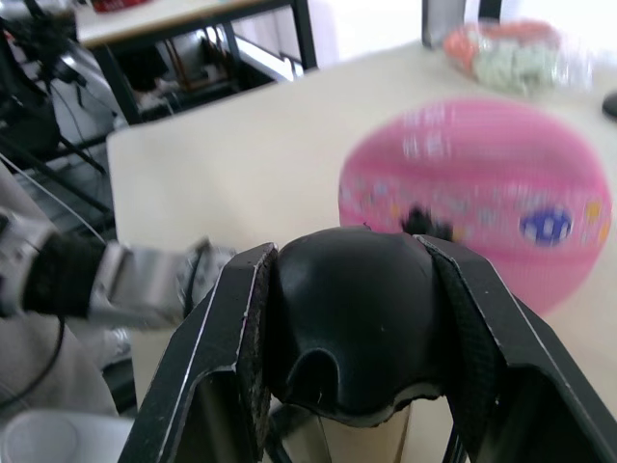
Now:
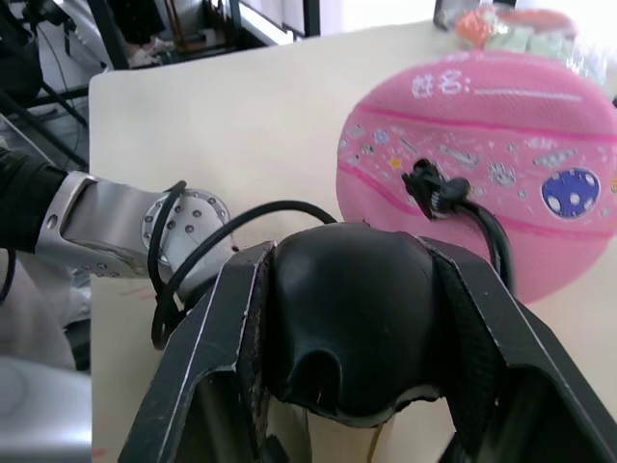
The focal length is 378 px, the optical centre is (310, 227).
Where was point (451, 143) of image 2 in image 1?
[442, 190]
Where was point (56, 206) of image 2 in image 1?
[101, 276]
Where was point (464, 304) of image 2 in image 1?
on the gripper
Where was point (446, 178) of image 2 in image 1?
[439, 223]
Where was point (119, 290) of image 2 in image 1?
[158, 341]
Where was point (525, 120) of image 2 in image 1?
[505, 164]
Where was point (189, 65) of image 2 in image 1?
[197, 113]
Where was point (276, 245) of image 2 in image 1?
on the gripper
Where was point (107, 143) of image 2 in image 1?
[131, 200]
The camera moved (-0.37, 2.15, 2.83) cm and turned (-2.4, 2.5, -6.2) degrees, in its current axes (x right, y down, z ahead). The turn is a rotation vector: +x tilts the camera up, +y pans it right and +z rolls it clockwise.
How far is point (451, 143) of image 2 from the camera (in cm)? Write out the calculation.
Same point in image 1: (442, 190)
Lens distortion: small
Without the rotation = (442, 190) rotated by (2.4, -2.5, 6.2) degrees = (428, 188)
Shift in y = 188 − 143 = 45 px
Pixels from centre = 188 − 227 = -39 px
Depth = (focal length × move down − pixels from centre × move ahead) ÷ shift = (378 × 2.15 − (-39) × 2.83) ÷ 45 = (812.7 − (-110.37)) ÷ 45 = 923.07 ÷ 45 = 20.5 cm
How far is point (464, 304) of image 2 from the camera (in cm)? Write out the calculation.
Same point in image 1: it moves with the camera, so can't triangulate
Depth ≈ 6.7 cm
